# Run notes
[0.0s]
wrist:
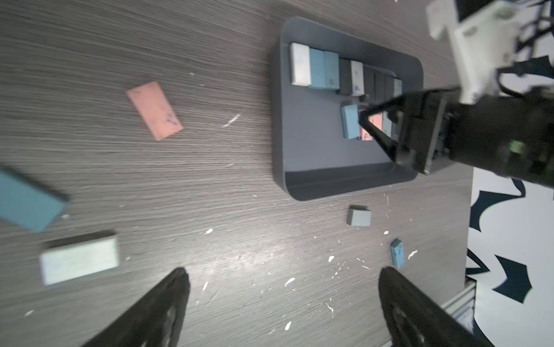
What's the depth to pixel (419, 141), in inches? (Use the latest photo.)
7 inches
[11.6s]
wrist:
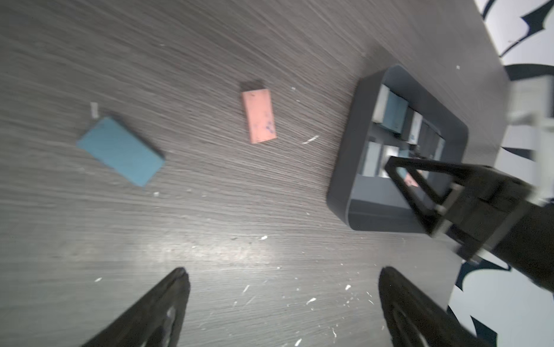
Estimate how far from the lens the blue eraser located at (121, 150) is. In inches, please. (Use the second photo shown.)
6 inches
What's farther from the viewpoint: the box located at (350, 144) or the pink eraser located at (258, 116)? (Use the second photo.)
The box
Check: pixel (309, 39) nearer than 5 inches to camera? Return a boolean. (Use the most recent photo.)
False
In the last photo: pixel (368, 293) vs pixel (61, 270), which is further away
Pixel (368, 293)
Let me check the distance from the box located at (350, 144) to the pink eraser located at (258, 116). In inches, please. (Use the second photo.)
5 inches
